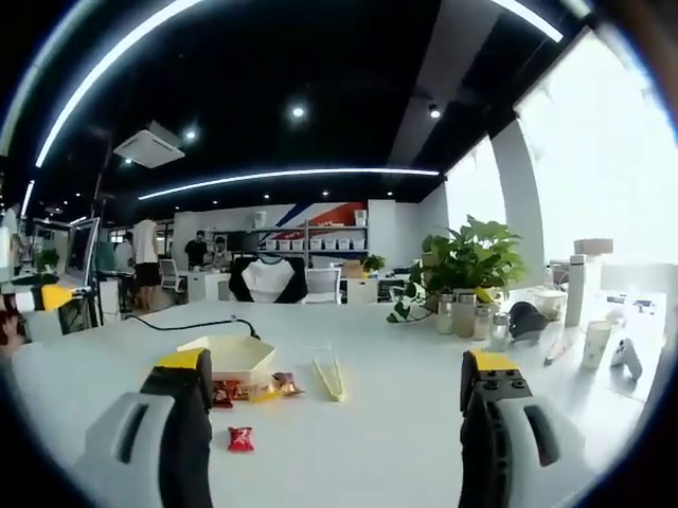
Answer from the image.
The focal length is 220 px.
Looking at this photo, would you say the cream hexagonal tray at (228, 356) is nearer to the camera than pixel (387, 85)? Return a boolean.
true

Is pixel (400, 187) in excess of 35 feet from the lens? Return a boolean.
false

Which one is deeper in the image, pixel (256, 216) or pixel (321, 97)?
pixel (256, 216)

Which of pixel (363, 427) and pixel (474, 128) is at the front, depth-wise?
pixel (363, 427)

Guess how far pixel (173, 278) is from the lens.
about 10.2 feet

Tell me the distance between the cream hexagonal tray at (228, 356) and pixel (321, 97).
about 9.0 feet

